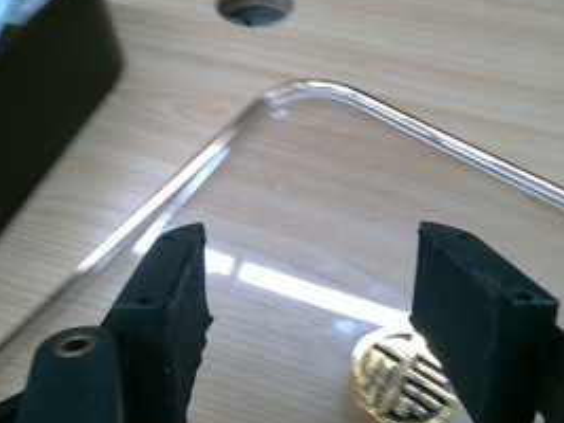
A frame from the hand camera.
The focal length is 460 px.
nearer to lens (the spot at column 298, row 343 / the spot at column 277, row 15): spot at column 298, row 343
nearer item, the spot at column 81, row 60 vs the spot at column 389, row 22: spot at column 81, row 60
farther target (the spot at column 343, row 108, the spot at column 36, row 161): spot at column 343, row 108
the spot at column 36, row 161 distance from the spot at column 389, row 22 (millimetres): 217
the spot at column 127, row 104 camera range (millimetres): 245
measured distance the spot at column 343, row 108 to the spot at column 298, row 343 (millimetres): 129
